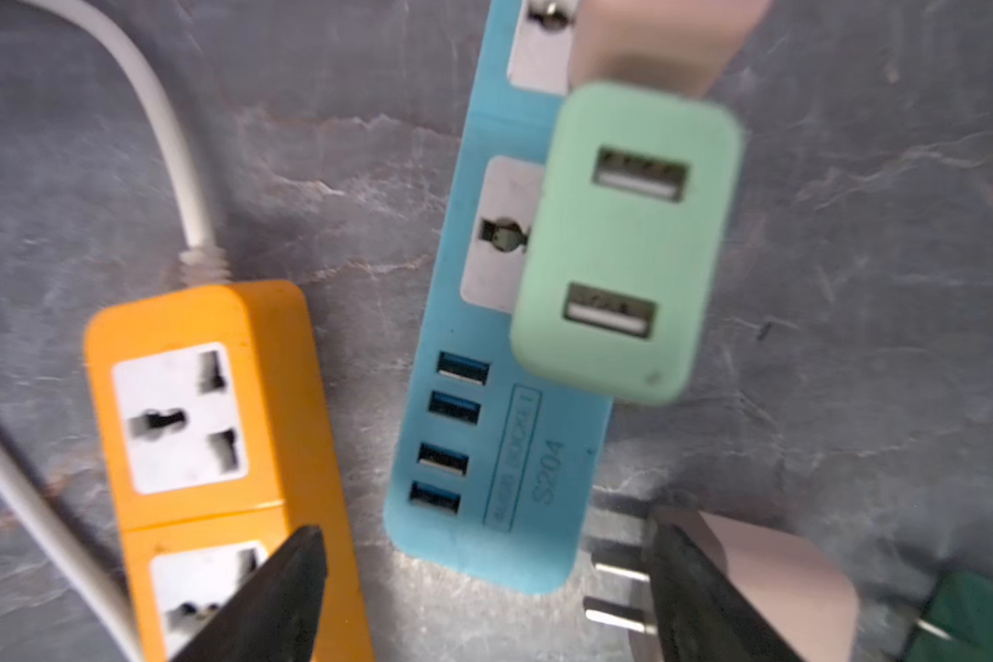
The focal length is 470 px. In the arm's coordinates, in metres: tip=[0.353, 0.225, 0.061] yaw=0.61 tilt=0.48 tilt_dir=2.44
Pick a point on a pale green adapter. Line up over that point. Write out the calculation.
Pale green adapter: pixel (646, 150)
Going straight down, the gripper lands at: (490, 507)
Error right in the image: about 0.027 m
Error up in the image: about 0.069 m
Image right, in the arm's axes = (cos(yaw), sin(yaw)) = (cos(0.61), sin(0.61)) = (0.820, 0.573)
Image up, in the arm's axes = (-sin(yaw), cos(yaw)) = (-0.573, 0.820)
Move = error right * image right + error up * image up = 0.027 * (0.820, 0.573) + 0.069 * (-0.573, 0.820) = (-0.017, 0.072) m
New position = tip + move = (0.353, 0.225) + (-0.017, 0.072) = (0.336, 0.297) m
Length of the move = sqrt((-0.017)^2 + 0.072^2) = 0.074 m
Lined up already (within 0.02 m)? 0.074 >= 0.02, so no
